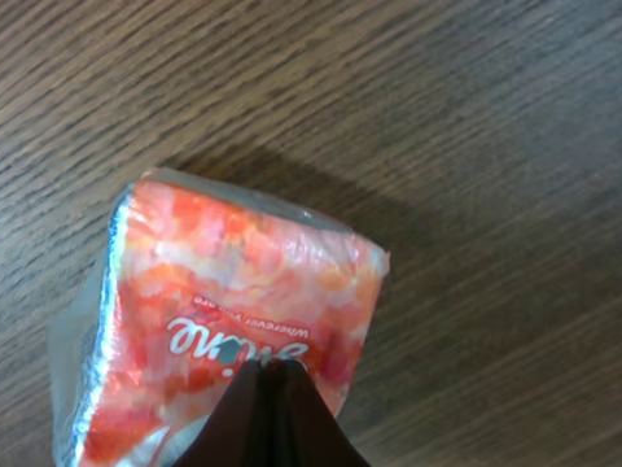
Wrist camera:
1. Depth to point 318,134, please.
Around 10.3 centimeters.
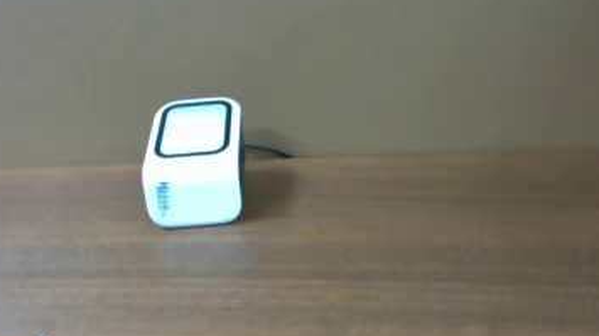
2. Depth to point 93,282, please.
Around 45.6 centimeters.
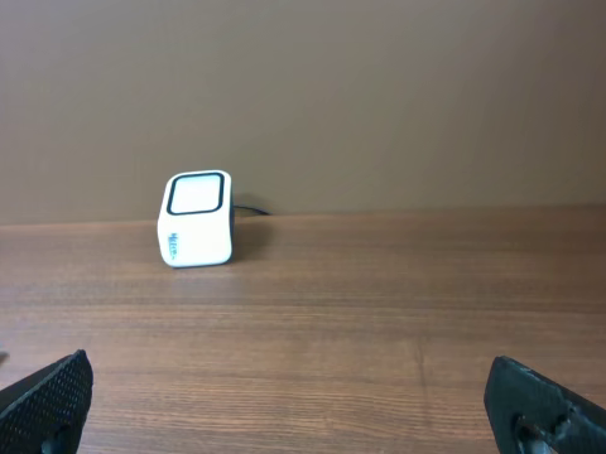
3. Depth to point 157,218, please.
Around 66.1 centimeters.
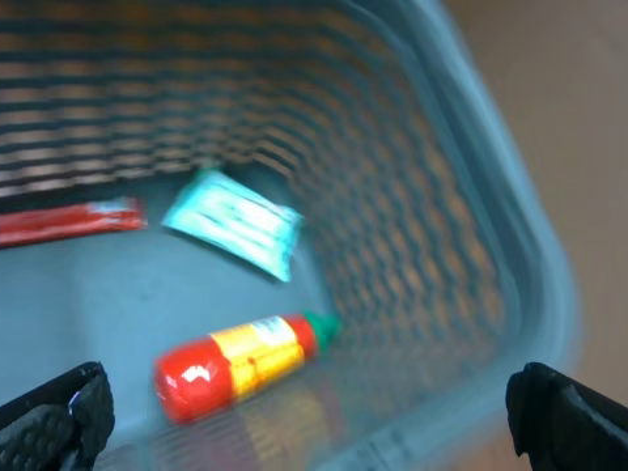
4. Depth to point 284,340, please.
Around 38.9 centimeters.
